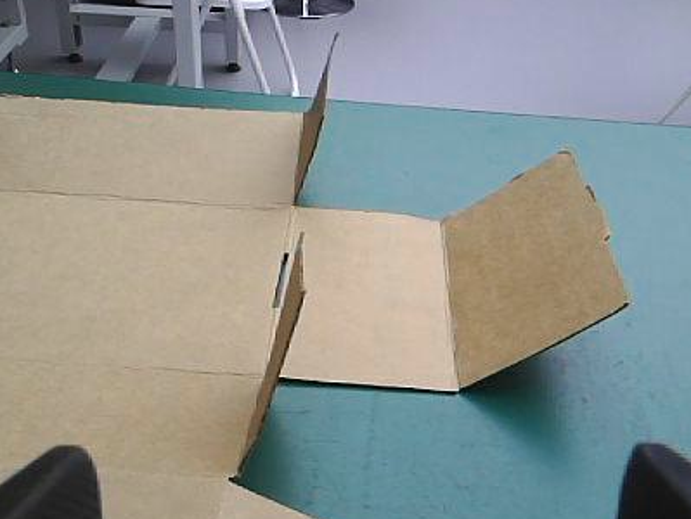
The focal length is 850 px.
For pixel (158, 358) and pixel (276, 179), whose distance to the camera is larger?
Answer: pixel (276, 179)
How do pixel (452, 194) and pixel (125, 45) compare, which is closer to the camera?
Answer: pixel (452, 194)
Is it more than 800 millimetres from the camera to pixel (626, 393)? (Y/N)
Answer: N
